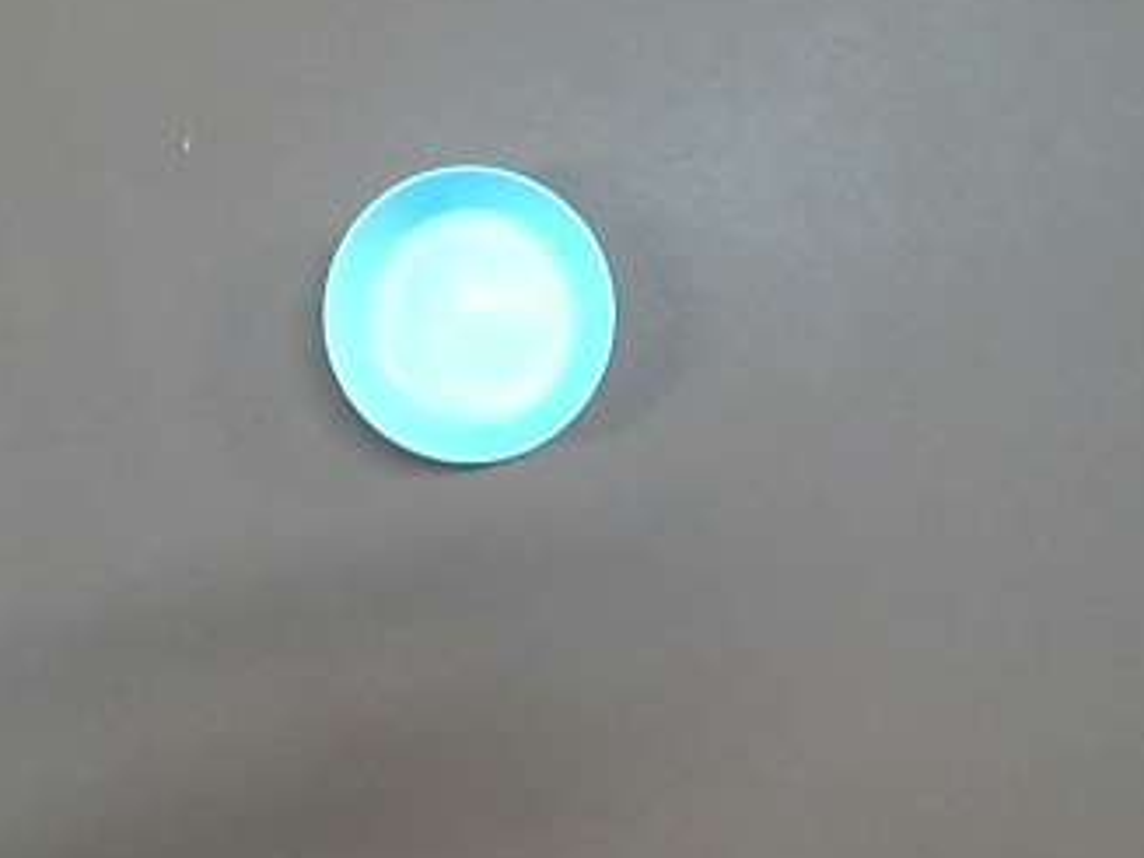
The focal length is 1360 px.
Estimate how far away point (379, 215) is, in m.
0.57
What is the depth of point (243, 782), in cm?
63.9
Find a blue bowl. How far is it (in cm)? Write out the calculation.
Pixel: (470, 285)
Edges: (365, 211), (573, 419)
Size in pixels = sqrt((573 - 365)^2 + (419 - 211)^2) = 294 px
True size ≈ 12.4 cm
Depth = focal length * true size / size in pixels = 1360 * 12.4 / 294 = 57.4 cm
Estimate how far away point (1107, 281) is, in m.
0.59
